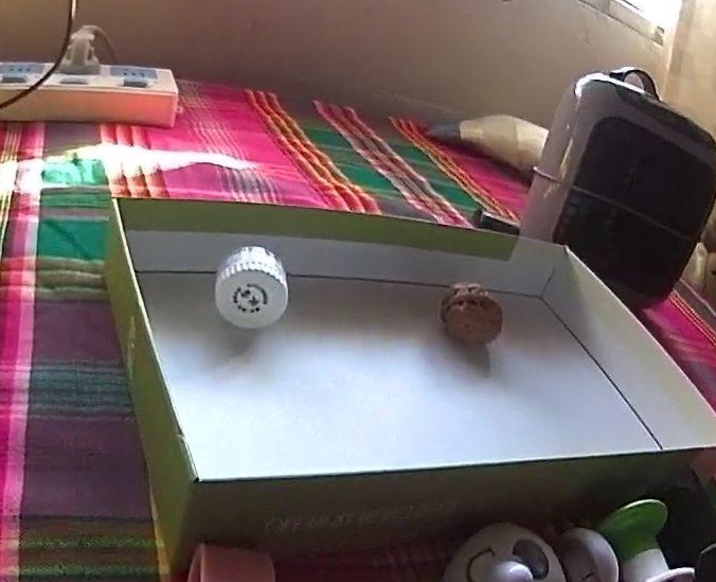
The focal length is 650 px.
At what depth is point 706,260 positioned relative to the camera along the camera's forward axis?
0.579m

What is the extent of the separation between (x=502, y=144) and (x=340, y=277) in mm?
346

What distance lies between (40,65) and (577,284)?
0.389 m

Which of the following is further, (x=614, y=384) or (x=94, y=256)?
(x=614, y=384)

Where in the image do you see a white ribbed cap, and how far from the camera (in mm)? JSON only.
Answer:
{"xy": [251, 288], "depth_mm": 238}

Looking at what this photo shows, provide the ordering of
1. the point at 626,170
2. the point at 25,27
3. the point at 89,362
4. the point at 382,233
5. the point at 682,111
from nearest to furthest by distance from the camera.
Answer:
the point at 89,362
the point at 382,233
the point at 626,170
the point at 25,27
the point at 682,111

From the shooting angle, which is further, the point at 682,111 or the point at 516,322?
the point at 682,111

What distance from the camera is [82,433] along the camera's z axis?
0.179m

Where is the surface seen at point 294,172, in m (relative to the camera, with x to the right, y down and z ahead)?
(-0.038, -0.077, 0.417)

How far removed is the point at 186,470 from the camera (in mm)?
135

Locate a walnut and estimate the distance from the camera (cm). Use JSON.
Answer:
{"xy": [472, 313], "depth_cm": 28.1}

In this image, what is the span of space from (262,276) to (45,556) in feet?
0.416

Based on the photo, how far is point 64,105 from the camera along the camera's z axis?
39.4 cm

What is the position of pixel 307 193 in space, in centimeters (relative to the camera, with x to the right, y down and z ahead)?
(-2.8, -5.8, 38.5)

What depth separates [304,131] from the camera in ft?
1.654

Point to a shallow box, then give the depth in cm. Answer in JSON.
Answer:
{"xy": [418, 485], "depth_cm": 16.4}

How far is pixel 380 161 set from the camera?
0.497 meters

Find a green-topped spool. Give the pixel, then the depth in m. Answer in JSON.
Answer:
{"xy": [643, 553], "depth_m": 0.187}

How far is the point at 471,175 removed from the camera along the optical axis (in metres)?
0.550

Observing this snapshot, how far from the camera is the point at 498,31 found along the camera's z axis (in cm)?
67.0

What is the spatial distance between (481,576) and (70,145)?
1.090ft
